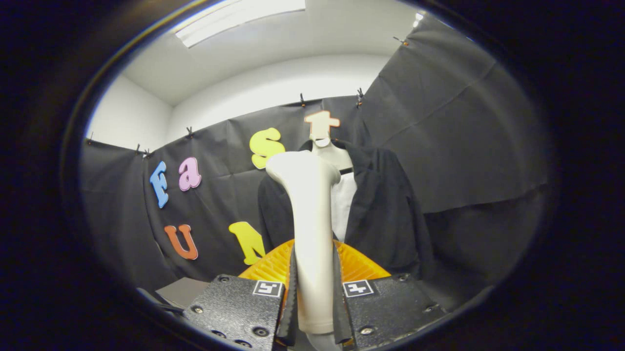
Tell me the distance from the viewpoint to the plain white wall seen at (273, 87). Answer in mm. It's roughly 1201mm from the lens.
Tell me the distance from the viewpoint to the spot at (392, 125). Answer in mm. It's roughly 655mm from the lens.
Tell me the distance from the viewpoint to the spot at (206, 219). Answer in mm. It's roughly 718mm from the lens.
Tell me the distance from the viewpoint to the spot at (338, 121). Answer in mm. It's roughly 897mm from the lens.
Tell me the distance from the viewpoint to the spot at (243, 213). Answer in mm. It's roughly 748mm from the lens.
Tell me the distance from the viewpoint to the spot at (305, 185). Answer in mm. It's roughly 141mm from the lens.
